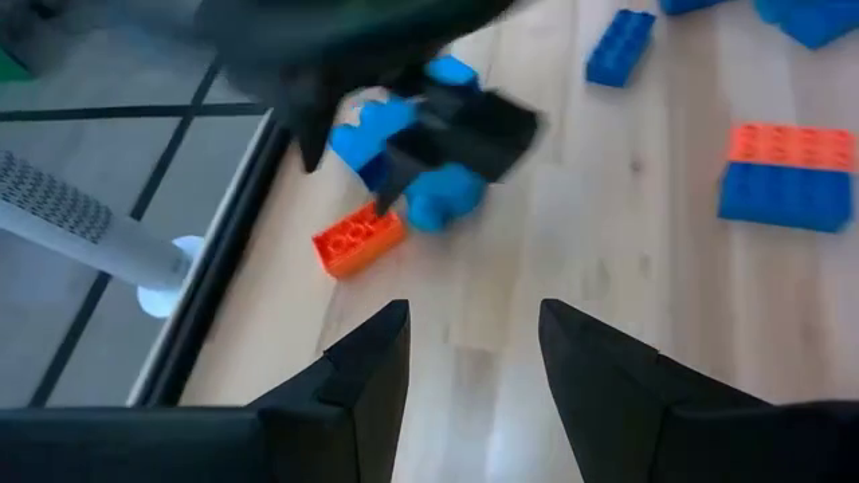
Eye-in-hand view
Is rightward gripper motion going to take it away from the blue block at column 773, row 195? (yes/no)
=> no
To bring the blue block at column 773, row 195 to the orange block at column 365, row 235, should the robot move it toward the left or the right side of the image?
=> left
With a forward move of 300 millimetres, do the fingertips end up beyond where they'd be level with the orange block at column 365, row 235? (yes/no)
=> yes
